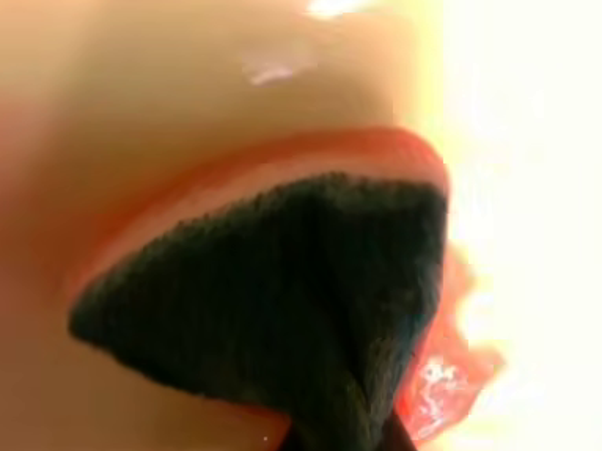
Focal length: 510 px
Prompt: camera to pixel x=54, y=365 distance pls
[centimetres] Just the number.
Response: 8.9

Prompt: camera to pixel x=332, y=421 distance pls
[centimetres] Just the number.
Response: 7.6

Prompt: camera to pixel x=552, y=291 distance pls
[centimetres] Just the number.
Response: 9.6

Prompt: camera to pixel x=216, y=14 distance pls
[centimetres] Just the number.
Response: 8.0

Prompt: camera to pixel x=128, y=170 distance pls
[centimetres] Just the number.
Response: 8.4

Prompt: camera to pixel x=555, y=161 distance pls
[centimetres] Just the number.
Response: 8.9

